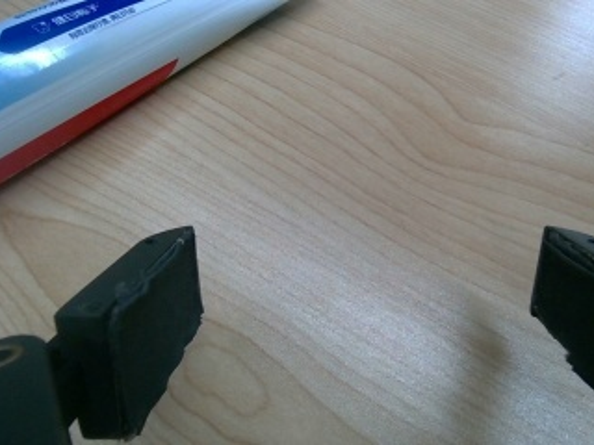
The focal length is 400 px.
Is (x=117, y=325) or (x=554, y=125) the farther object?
(x=554, y=125)

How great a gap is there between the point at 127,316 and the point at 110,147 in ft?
0.328

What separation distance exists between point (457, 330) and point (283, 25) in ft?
0.475

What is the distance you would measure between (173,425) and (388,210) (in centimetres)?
8.6

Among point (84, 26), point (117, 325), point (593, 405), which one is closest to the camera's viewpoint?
point (117, 325)

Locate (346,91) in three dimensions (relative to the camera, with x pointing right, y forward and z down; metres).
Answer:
(0.020, 0.157, -0.051)

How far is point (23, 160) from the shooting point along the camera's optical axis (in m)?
0.133

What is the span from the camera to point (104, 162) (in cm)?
14.4

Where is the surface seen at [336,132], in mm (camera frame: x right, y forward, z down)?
(15, 147, -33)

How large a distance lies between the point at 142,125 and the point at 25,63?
0.123ft

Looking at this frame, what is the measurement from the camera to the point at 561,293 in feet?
0.253

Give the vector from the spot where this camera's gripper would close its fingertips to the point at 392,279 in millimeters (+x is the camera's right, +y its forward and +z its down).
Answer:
(11, 8, 11)

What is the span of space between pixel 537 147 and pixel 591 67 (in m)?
0.056

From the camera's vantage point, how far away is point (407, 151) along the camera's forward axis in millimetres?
142

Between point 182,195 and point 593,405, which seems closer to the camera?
point 593,405

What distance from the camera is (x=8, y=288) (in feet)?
0.404

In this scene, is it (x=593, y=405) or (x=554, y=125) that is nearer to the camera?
(x=593, y=405)

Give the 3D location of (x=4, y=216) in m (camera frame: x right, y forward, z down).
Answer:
(-0.092, 0.135, -0.002)

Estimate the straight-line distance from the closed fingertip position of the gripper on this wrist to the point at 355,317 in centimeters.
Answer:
2.1

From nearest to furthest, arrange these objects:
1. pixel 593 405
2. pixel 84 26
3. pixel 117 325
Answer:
pixel 117 325
pixel 593 405
pixel 84 26

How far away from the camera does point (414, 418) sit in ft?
0.332

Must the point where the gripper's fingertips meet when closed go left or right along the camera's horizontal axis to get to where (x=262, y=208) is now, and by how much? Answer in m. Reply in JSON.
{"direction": "left", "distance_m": 0.029}

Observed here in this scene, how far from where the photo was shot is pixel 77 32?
0.132 meters

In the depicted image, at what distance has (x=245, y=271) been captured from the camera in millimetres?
122

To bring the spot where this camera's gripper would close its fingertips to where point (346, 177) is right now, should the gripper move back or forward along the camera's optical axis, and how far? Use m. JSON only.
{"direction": "forward", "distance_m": 0.026}

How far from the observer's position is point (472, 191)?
5.23 inches

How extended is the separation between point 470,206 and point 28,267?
0.139 m
